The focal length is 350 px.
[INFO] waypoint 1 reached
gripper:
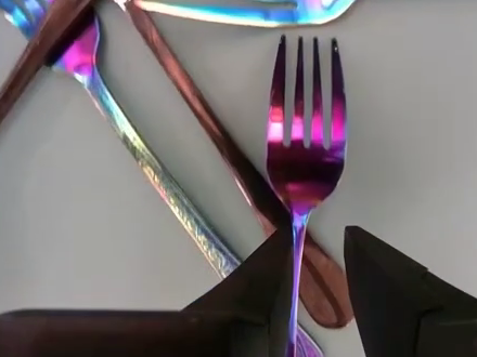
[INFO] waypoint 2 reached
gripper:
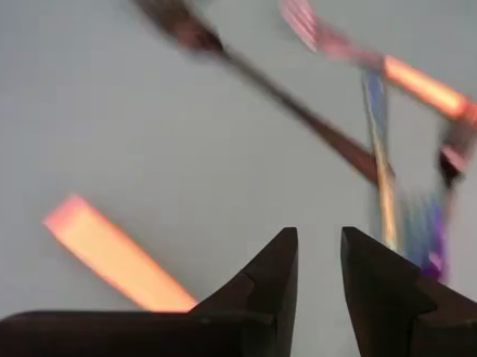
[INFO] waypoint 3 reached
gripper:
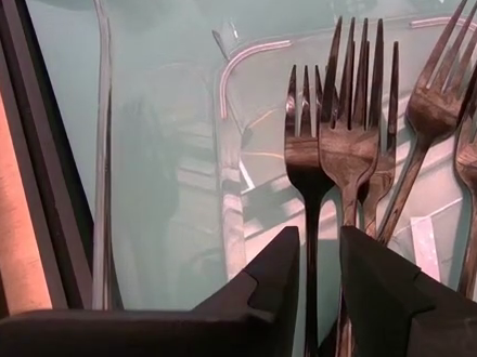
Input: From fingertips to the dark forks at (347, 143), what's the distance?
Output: 60 millimetres
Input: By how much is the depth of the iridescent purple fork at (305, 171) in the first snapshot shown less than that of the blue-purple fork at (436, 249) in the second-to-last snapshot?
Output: 120 millimetres
